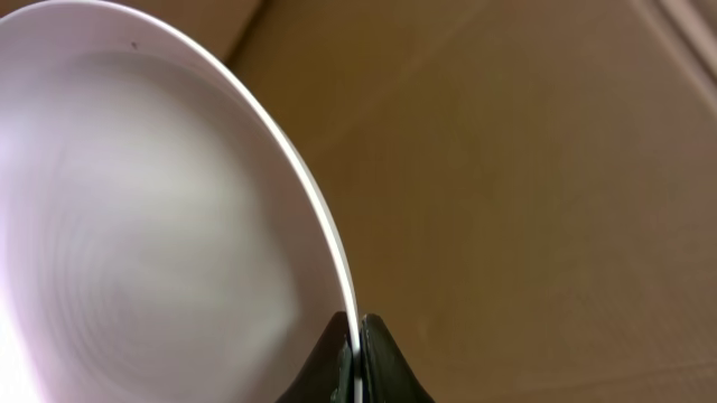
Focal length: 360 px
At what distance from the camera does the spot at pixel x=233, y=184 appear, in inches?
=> 4.3
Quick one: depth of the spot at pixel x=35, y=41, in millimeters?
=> 113
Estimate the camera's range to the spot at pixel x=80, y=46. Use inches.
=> 4.3
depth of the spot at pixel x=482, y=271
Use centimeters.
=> 39.5
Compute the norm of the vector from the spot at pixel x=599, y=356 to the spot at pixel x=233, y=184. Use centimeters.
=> 40.4
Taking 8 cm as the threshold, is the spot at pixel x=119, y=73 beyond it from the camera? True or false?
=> True.
